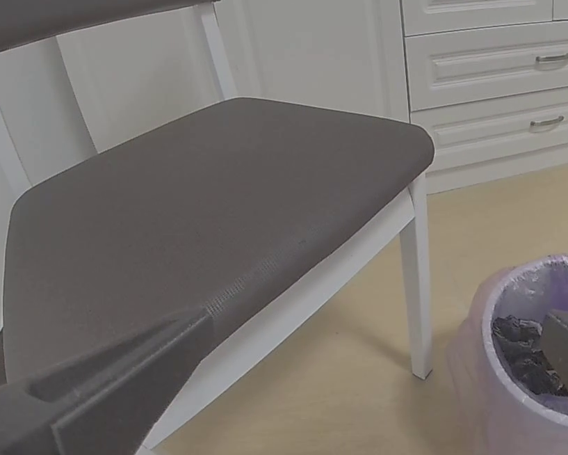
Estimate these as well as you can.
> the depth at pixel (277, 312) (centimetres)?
Depth: 27.1 cm.
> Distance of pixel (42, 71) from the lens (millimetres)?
Depth: 923 mm.
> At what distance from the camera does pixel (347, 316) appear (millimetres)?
Maybe 720 mm.
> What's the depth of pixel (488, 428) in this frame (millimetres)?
Roughly 329 mm from the viewpoint.
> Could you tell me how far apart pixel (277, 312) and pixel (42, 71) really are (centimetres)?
It comes to 107.8 cm.
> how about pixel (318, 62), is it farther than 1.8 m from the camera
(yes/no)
No.
